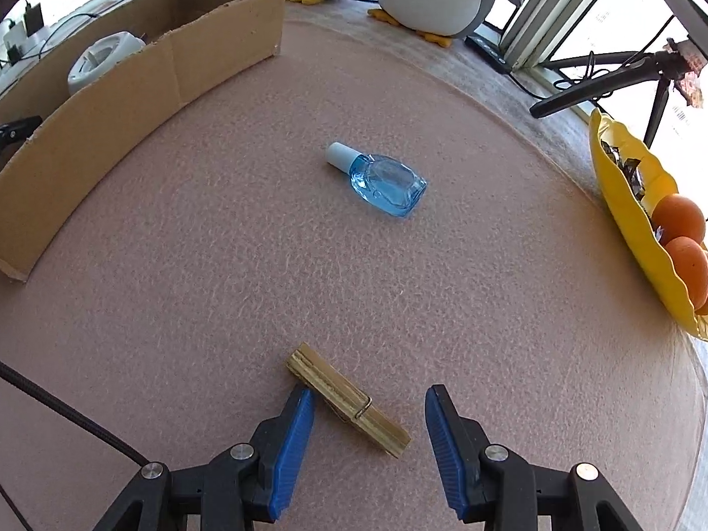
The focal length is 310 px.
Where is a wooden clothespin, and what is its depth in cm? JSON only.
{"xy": [351, 404], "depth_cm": 11.7}
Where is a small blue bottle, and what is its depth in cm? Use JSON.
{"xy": [385, 183], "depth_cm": 14.6}
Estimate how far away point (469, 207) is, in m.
0.173
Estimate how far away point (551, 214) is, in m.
0.192
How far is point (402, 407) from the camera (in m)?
0.133
